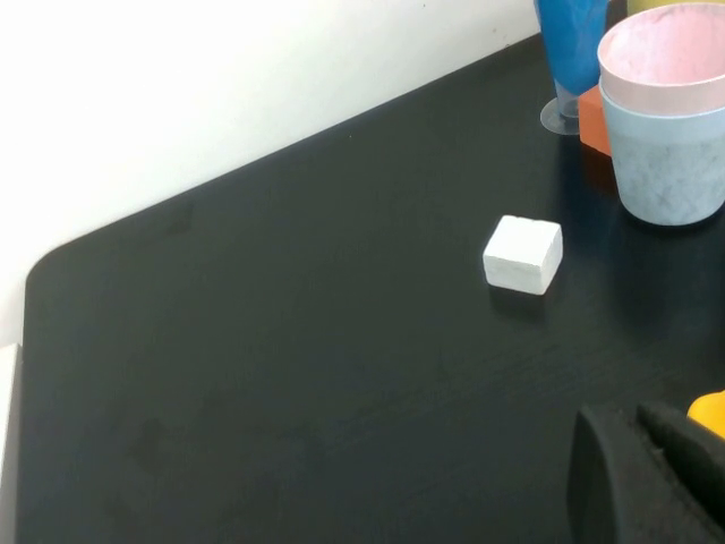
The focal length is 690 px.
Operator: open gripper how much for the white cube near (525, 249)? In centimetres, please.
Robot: Around 4.5 centimetres across.
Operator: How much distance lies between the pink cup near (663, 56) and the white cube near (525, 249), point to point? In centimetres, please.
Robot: Around 13.0 centimetres.
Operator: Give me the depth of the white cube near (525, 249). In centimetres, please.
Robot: Somewhere near 40.2 centimetres.
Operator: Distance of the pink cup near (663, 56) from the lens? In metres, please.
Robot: The camera is 0.387 metres from the pink cup near (663, 56).
